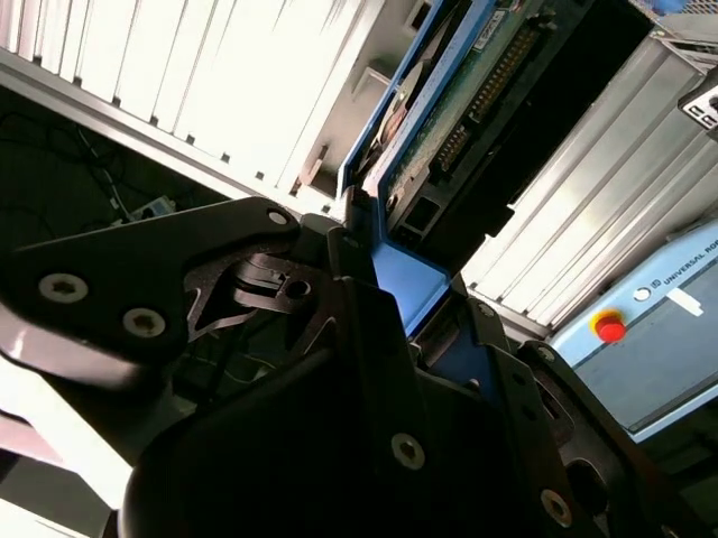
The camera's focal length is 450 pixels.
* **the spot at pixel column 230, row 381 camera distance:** 178 centimetres.
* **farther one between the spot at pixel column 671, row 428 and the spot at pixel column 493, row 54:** The spot at pixel column 671, row 428.
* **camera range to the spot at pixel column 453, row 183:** 12 centimetres.
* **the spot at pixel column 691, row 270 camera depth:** 47 centimetres.
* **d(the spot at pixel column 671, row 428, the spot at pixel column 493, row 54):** 220 centimetres.
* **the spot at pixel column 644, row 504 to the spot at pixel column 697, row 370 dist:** 59 centimetres.
